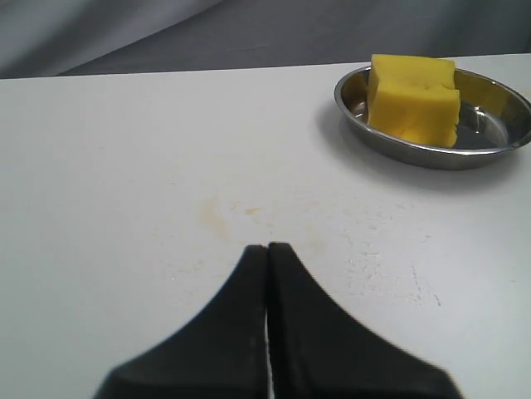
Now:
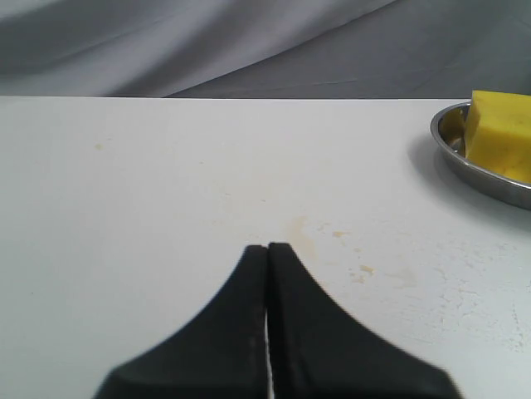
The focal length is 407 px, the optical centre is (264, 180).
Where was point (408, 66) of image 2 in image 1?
[317, 29]
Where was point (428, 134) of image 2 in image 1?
[332, 101]
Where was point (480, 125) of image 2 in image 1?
[379, 90]
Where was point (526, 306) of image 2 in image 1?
[423, 260]
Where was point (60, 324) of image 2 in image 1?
out of view
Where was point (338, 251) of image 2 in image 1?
[250, 229]
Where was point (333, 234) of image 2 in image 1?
[245, 212]
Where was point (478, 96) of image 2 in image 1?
[376, 60]
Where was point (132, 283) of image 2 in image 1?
[28, 293]
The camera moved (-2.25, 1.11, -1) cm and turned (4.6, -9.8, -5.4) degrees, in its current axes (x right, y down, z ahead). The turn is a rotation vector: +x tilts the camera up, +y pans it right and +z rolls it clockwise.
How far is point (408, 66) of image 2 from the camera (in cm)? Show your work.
Same point in image 1: (317, 29)
Lens distortion: small
Without the rotation = (317, 29) rotated by (-4.6, 9.8, 5.4) degrees = (401, 69)
Shift in x = 401 - 408 = -7 px, too small to triangulate
Estimated depth ~ 110.6 cm
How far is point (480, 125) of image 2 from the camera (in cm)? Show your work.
Same point in image 1: (379, 90)
Lens distortion: small
Without the rotation = (379, 90) rotated by (-4.6, 9.8, 5.4) degrees = (464, 134)
Shift in x = 464 - 480 = -16 px
Pixels from centre = 464 - 264 = 200 px
Depth = (focal length * move right - pixels from centre * move ahead) / shift = (407 * (-2.25) - 200 * (-1)) / (-16) = (-915.75 - (-200)) / (-16) = -715.75 / (-16) = 44.7 cm
